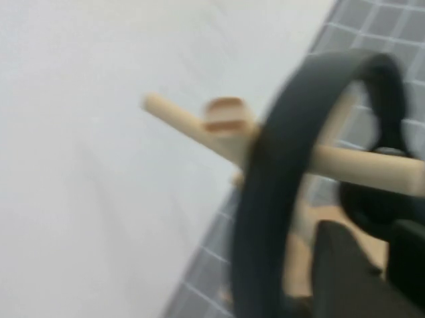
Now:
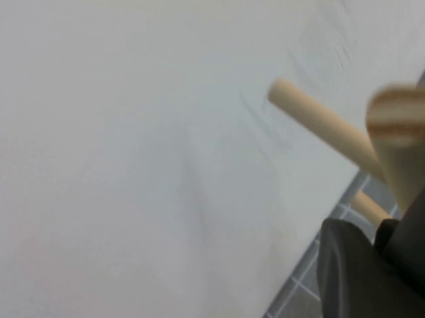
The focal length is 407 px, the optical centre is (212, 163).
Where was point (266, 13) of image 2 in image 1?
[158, 15]
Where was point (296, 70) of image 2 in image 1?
[190, 65]
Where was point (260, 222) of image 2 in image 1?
[167, 201]
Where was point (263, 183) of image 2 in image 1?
[167, 166]
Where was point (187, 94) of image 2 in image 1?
[90, 87]
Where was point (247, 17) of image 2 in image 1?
[141, 18]
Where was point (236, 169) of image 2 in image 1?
[142, 153]
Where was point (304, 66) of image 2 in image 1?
[197, 61]
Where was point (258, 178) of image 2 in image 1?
[162, 161]
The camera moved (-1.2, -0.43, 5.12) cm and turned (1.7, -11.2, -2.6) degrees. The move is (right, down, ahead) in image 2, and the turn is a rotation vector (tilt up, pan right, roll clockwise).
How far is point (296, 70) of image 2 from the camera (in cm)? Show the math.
Match in image 1: (190, 65)
Lens distortion: small
With the camera's turn undone = (190, 65) rotated by (-1.7, 11.2, 2.6) degrees = (274, 78)
Disparity in x = 274 - 296 = -22 px
Pixels from centre = 274 - 212 = 62 px
Depth = (focal length · move right - pixels from centre · move ahead) / disparity = (407 · (-1.2) - 62 · 5.12) / (-22) = (-488.4 - 317.44) / (-22) = -805.84 / (-22) = 36.6 cm
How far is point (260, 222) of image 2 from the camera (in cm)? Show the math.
Match in image 1: (167, 201)
Lens distortion: small
With the camera's turn undone = (167, 201) rotated by (-1.7, 11.2, 2.6) degrees = (245, 213)
Disparity in x = 245 - 260 = -15 px
Pixels from centre = 245 - 212 = 33 px
Depth = (focal length · move right - pixels from centre · move ahead) / disparity = (407 · (-1.2) - 33 · 5.12) / (-15) = (-488.4 - 168.96) / (-15) = -657.36 / (-15) = 43.8 cm
